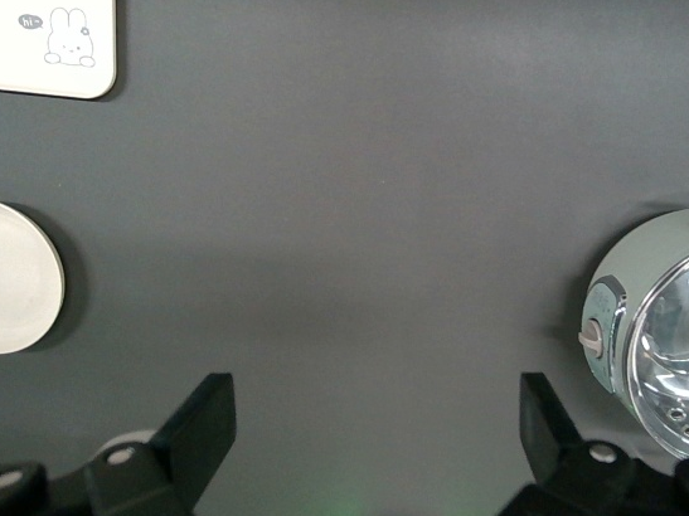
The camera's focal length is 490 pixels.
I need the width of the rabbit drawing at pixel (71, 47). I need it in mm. 48 mm
